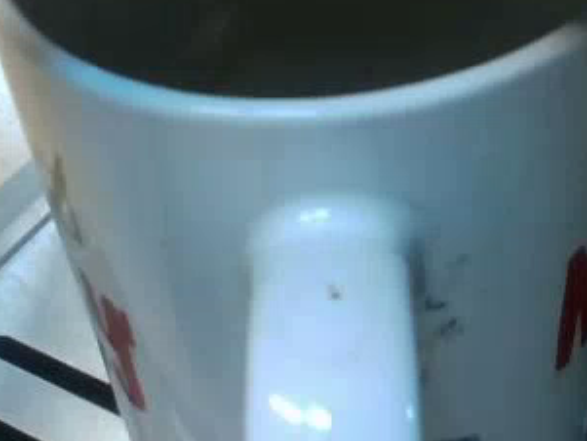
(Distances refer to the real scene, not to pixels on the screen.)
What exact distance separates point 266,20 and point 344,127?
0.079 m

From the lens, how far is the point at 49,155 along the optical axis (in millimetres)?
138

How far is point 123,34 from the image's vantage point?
0.172 meters

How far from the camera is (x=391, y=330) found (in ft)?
0.366

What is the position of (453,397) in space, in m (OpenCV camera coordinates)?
(0.020, 0.022, 0.148)

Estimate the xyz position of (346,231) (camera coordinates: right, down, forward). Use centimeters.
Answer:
(0.5, 0.1, 11.9)

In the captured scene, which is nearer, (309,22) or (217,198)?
(217,198)

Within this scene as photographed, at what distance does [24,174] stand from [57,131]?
14.0 cm

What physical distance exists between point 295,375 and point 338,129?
0.94 inches

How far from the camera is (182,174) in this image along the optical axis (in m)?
0.122

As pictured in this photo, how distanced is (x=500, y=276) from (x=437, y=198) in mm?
18

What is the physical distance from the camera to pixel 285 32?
190mm

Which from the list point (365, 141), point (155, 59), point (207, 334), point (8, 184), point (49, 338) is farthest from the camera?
point (8, 184)

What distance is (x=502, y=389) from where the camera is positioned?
6.01 inches

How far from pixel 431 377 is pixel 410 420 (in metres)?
0.039

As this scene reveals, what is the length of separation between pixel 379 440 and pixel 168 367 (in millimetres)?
52

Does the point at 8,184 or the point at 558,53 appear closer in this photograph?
the point at 558,53

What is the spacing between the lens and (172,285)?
137mm

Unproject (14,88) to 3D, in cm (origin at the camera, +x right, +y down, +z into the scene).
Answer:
(-3.2, -1.5, 13.9)

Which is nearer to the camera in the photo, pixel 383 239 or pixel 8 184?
pixel 383 239

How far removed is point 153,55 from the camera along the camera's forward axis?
178 mm

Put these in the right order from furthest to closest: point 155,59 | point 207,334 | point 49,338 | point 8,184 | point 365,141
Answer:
point 8,184, point 49,338, point 155,59, point 207,334, point 365,141

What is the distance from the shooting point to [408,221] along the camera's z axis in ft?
0.408
